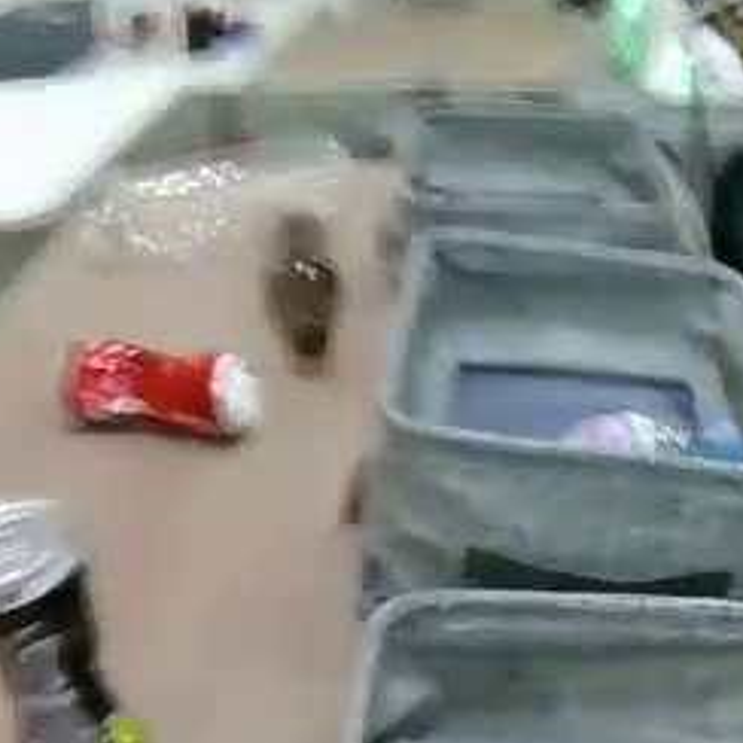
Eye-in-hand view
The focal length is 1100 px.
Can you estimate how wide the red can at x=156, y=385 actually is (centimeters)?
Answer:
5.0 cm
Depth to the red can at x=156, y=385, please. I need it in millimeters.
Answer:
669 mm
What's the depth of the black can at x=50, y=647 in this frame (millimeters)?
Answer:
392 mm
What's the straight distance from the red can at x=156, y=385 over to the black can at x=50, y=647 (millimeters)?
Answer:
307 mm
